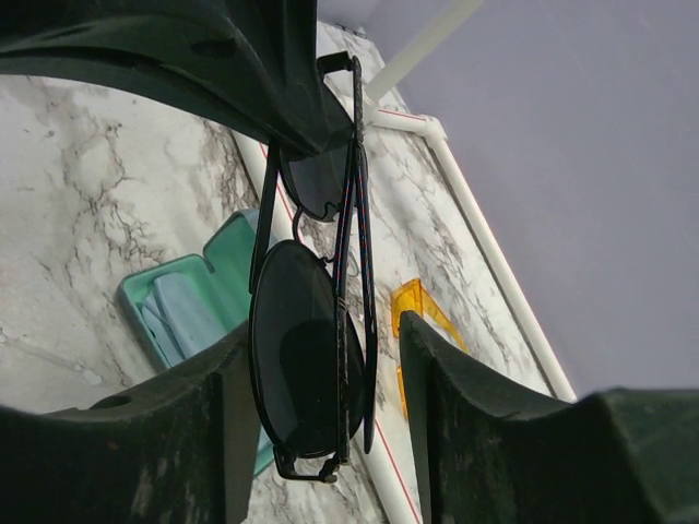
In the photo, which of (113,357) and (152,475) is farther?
(113,357)

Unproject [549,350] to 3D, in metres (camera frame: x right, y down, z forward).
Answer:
(0.291, 0.127, 0.628)

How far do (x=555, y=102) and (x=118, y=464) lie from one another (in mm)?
675

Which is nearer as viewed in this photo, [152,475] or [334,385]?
[152,475]

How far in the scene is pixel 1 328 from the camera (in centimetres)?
24.6

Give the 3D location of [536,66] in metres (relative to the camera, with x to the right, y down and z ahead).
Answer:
(0.262, -0.284, 0.604)

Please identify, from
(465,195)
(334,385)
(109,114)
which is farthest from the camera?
(465,195)

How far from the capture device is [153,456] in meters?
0.061

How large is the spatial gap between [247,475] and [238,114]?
0.314ft

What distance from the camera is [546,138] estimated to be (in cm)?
60.9

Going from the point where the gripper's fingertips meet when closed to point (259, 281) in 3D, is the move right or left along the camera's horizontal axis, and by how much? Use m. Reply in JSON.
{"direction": "left", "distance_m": 0.019}

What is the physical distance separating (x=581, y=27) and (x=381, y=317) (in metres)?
0.470

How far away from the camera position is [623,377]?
583mm

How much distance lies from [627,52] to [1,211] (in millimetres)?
666

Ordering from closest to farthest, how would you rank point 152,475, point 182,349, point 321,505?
point 152,475
point 182,349
point 321,505

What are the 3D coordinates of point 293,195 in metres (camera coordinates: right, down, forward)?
(-0.019, -0.022, 0.134)

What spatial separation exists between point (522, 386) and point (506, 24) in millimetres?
690

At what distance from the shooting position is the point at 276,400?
0.107 metres

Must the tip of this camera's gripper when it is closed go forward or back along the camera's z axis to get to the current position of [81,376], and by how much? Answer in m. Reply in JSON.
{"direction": "forward", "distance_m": 0.111}

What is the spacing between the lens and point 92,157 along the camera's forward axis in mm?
326

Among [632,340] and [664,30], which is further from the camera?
[632,340]

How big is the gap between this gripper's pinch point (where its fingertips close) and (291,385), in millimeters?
41

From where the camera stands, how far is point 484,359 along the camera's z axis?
0.547 metres

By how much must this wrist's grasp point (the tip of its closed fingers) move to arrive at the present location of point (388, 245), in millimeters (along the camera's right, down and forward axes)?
(49, -44, 372)

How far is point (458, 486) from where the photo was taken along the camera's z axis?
66 millimetres

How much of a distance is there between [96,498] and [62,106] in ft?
1.213

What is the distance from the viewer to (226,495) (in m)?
0.094
